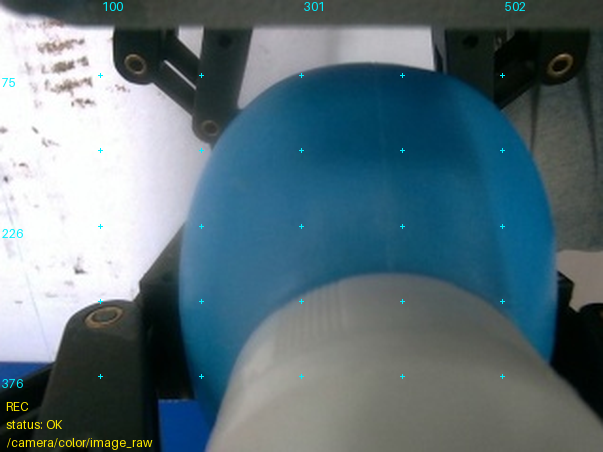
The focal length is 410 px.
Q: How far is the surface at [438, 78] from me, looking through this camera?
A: That's 8.6cm.
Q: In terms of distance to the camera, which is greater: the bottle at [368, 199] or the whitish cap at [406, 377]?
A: The bottle, by depth.
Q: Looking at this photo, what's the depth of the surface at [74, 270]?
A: Close to 28.6cm.
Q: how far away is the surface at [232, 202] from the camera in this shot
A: It's about 8.1cm away.
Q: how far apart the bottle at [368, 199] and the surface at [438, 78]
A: approx 3.4cm
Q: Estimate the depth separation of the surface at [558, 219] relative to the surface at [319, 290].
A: Around 30.8cm deeper.
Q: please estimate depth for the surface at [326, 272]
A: The camera is 7.2cm from the surface at [326, 272].
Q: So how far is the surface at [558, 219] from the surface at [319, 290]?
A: 38.8cm
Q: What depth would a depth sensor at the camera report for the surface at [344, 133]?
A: It's 7.8cm away.
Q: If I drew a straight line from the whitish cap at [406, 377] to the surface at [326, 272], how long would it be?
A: Best guess: 2.5cm.
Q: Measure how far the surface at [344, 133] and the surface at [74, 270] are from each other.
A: It's about 27.3cm.
